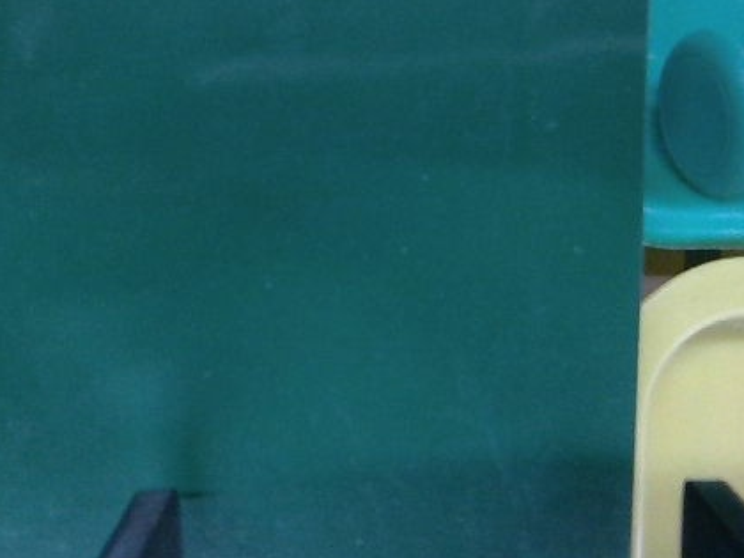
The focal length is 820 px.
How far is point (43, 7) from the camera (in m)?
0.13
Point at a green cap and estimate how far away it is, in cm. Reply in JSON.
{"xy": [713, 108], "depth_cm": 18.5}
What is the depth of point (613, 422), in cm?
15.2
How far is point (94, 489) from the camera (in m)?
0.15
